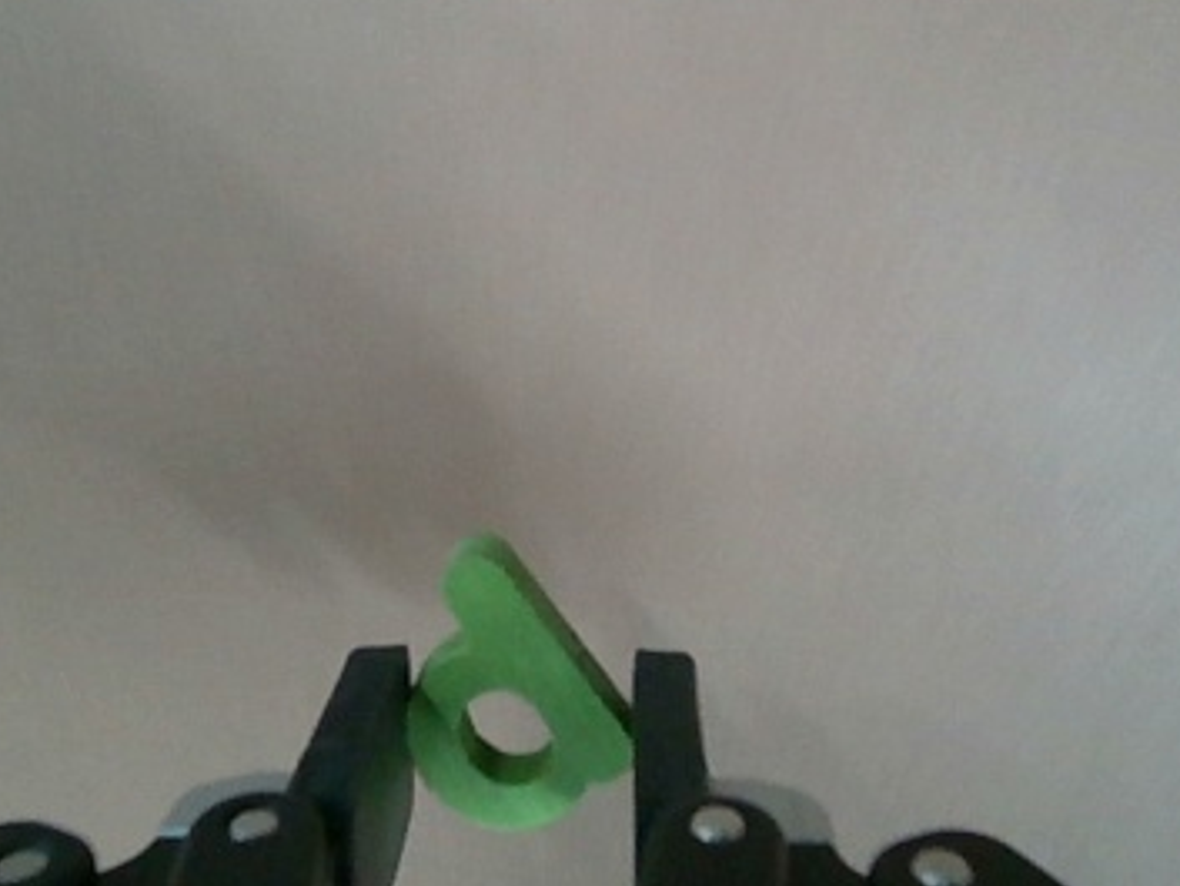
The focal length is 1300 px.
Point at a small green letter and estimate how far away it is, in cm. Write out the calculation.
Pixel: (516, 646)
Edges: (414, 754), (574, 634)
Span in pixels = sqrt((574 - 414)**2 + (754 - 634)**2) = 200 px
Real span ~ 2.5 cm
Distance from the camera = focal length * real span / span in pixels = 1300 * 2.5 / 200 = 16.2 cm
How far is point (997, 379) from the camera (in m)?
0.190
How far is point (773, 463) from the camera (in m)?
0.192
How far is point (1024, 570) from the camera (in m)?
0.193
